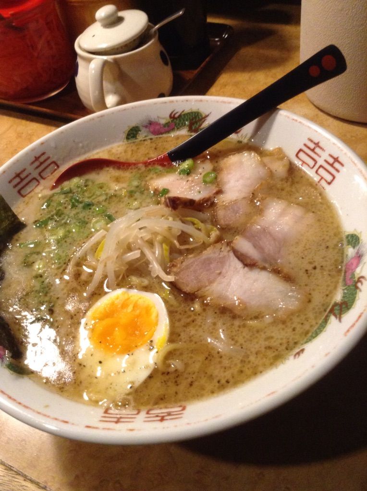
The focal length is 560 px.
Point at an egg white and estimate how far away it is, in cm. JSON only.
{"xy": [118, 367], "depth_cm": 29.4}
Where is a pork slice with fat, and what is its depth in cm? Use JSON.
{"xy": [235, 284], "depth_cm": 31.0}
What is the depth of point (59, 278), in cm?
33.9
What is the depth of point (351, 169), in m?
0.314
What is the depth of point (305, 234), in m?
0.323
